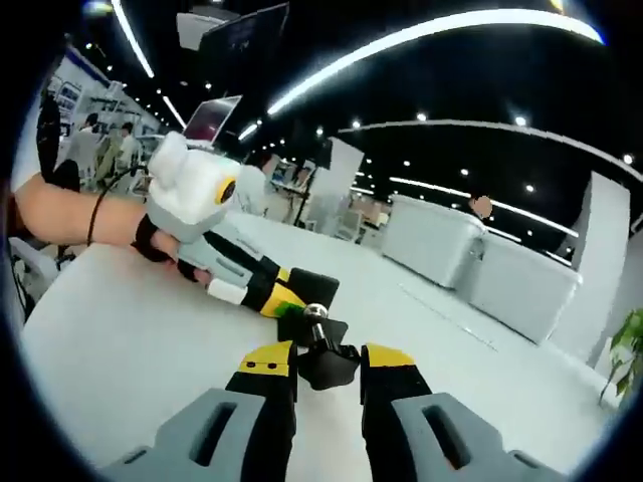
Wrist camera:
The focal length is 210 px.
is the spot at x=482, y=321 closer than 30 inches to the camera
yes
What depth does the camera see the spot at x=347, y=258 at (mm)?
About 594 millimeters from the camera.
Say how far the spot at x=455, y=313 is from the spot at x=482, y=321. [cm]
11.9 centimeters or so.
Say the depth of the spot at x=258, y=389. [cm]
Looks like 6.2 centimeters.
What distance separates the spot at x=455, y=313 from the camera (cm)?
Close to 43.2 centimeters.
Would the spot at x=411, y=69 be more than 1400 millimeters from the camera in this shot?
yes
